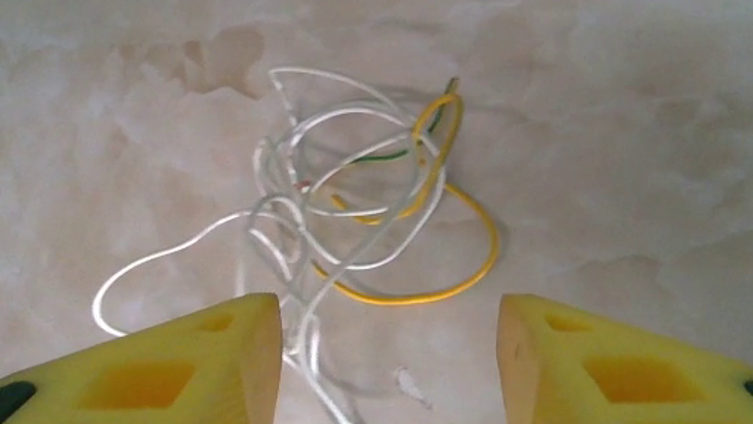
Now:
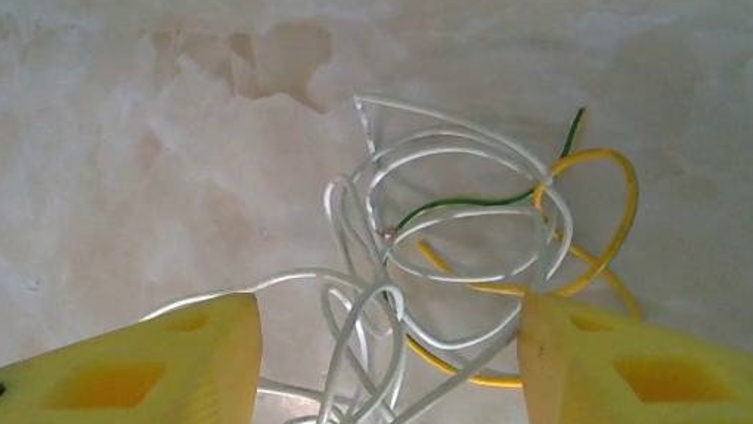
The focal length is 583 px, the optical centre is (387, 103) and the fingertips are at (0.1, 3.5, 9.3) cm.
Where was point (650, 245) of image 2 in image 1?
[504, 179]
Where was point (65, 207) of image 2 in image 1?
[46, 200]
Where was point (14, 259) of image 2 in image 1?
[1, 250]
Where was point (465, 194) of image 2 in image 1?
[367, 153]
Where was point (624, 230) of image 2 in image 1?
[485, 169]
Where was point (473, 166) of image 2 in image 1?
[373, 129]
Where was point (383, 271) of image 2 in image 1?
[302, 221]
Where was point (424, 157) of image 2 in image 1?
[331, 120]
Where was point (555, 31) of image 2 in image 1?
[433, 18]
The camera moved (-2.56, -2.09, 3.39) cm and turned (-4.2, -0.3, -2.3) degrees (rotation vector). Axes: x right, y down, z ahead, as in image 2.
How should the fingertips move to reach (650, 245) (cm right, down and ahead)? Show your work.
Match in image 1: (504, 179)
Lens distortion: small
With the camera's turn undone = (504, 179) rotated by (4.2, 0.3, 2.3) degrees = (504, 141)
Disparity in x = 504 − 650 = -146 px
Pixels from centre = 504 − 387 = 117 px
Depth = (focal length × move right − pixels from centre × move ahead) ÷ disparity = (583 × (-2.56) − 117 × 3.39) ÷ (-146) = (-1492.48 − 396.63) ÷ (-146) = -1889.11 ÷ (-146) = 12.9 cm
Right of the camera = (x − centre x) × depth ÷ focal length = (650 − 387) × 12.9 ÷ 583 = 5.8 cm
Down from the camera = (y − centre y) × depth ÷ focal length = (245 − 103) × 12.9 ÷ 583 = 3.1 cm
From the fingertips = (right, down, depth) − fingertips = (5.8, 3.1, 12.9) − (0.1, 3.5, 9.3) = (5.7, -0.4, 3.6) cm
Would the fingertips close on that exact spot? no
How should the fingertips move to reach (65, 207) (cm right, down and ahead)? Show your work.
Match in image 1: (46, 200)
Lens distortion: small
With the camera's turn undone = (46, 200) rotated by (4.2, 0.3, 2.3) degrees = (50, 143)
Disparity in y = 143 − 207 = -64 px
Pixels from centre = 143 − 103 = 40 px
Depth = (focal length × move down − pixels from centre × move ahead) ÷ disparity = (583 × (-2.09) − 40 × 3.39) ÷ (-64) = (-1218.47 − 135.6) ÷ (-64) = -1354.07 ÷ (-64) = 21.2 cm
Right of the camera = (x − centre x) × depth ÷ focal length = (65 − 387) × 21.2 ÷ 583 = -11.7 cm
Down from the camera = (y − centre y) × depth ÷ focal length = (207 − 103) × 21.2 ÷ 583 = 3.8 cm
From the fingertips = (right, down, depth) − fingertips = (-11.7, 3.8, 21.2) − (0.1, 3.5, 9.3) = (-11.8, 0.3, 11.9) cm
Would the fingertips close on that exact spot? no
